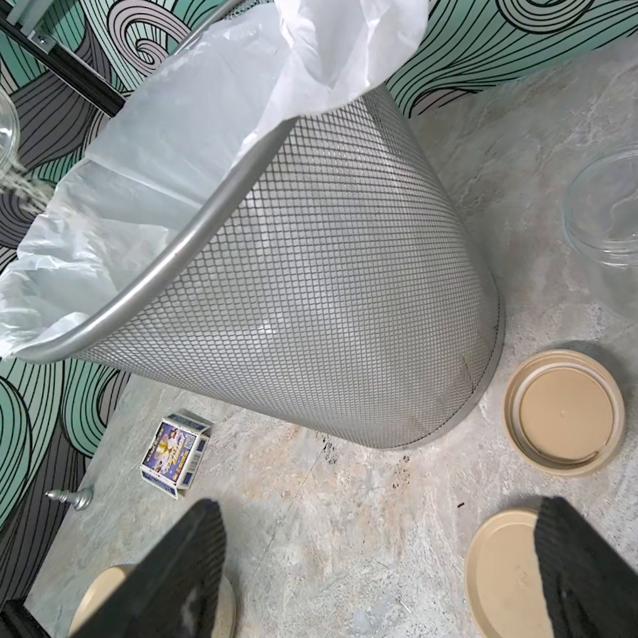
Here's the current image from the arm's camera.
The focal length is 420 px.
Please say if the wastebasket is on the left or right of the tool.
left

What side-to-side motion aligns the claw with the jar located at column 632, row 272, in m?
right 0.160 meters

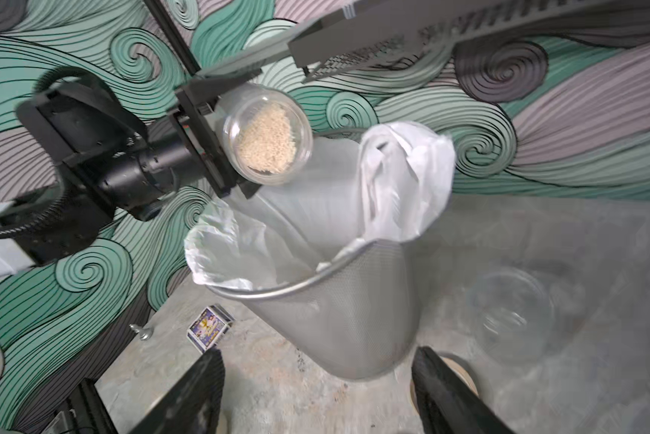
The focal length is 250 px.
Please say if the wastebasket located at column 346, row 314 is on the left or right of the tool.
right

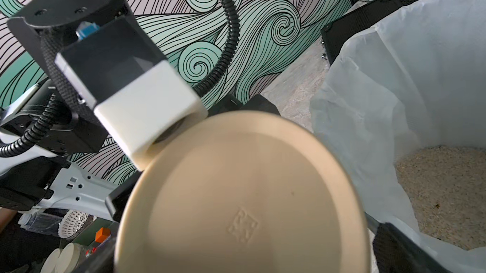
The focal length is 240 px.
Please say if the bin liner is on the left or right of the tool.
right

